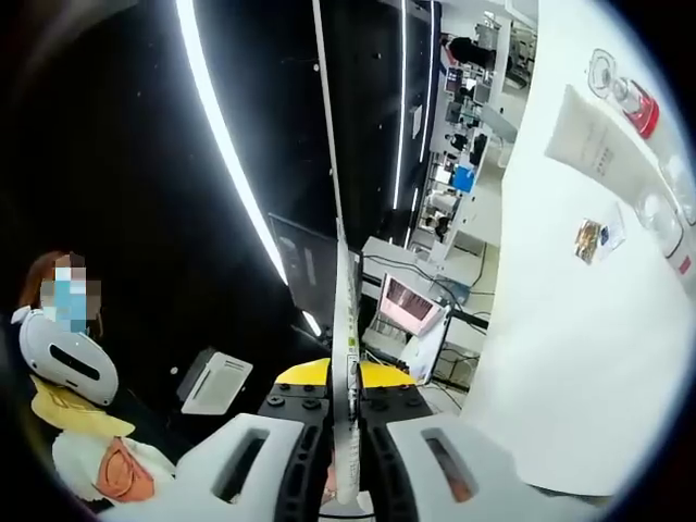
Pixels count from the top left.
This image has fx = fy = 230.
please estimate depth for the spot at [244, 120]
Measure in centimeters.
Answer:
177.9
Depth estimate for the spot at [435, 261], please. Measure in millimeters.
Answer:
3695
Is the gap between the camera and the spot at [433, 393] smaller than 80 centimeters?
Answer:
No.
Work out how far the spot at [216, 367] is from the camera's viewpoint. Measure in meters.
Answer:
2.212
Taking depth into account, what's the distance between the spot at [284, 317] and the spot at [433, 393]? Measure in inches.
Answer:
106.1
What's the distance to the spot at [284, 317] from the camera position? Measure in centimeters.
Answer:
359.5
